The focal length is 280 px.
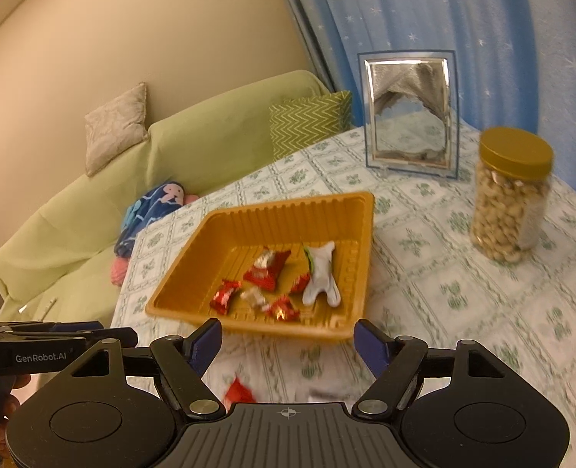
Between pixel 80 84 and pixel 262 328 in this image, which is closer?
pixel 262 328

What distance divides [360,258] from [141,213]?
120.5 centimetres

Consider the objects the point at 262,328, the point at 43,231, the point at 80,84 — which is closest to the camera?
the point at 262,328

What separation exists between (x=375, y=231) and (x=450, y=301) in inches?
6.05

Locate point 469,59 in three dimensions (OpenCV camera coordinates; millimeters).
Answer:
(428, -426, 488)

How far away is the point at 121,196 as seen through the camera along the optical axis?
4.530 ft

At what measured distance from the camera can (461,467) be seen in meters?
0.03

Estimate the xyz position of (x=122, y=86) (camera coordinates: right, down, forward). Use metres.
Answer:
(-0.971, -0.895, 1.337)

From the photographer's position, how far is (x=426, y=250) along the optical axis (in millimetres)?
335

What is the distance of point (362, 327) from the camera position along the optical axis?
0.390 feet

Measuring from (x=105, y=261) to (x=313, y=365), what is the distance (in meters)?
1.56

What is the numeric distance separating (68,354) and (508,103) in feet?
2.65

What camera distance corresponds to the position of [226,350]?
0.32 meters

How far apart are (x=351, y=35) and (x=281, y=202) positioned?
0.99 m

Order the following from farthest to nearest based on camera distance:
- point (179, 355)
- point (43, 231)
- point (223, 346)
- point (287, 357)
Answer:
point (43, 231)
point (223, 346)
point (287, 357)
point (179, 355)

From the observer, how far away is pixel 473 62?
484 mm

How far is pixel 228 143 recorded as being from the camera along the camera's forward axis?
1.35 meters

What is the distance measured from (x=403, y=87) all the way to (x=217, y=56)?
1399mm

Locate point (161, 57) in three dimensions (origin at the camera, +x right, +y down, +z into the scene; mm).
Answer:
(-725, -1041, 1327)

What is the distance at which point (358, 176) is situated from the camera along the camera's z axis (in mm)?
518

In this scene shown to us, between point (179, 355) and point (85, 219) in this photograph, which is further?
point (85, 219)

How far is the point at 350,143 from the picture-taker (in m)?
0.65

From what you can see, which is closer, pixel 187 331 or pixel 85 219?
pixel 187 331
